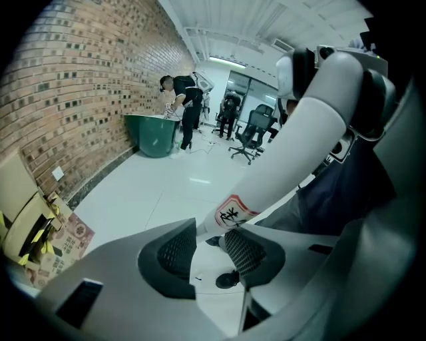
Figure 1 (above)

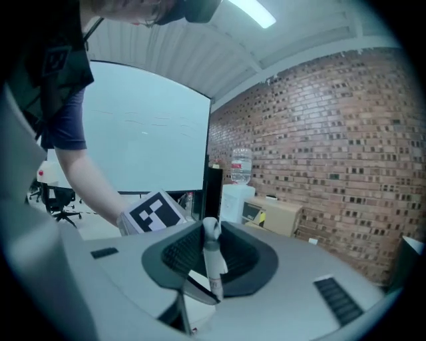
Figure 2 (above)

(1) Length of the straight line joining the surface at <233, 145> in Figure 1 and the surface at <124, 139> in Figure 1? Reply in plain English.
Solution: 256cm or so.
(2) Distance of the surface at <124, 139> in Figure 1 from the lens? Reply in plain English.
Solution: 116cm.
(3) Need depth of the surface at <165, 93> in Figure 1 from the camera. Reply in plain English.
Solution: Somewhere near 188cm.
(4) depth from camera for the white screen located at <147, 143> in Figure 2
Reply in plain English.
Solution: Looks like 59cm.
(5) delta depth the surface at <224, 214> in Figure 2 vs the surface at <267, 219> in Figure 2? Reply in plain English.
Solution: That's about 43cm.
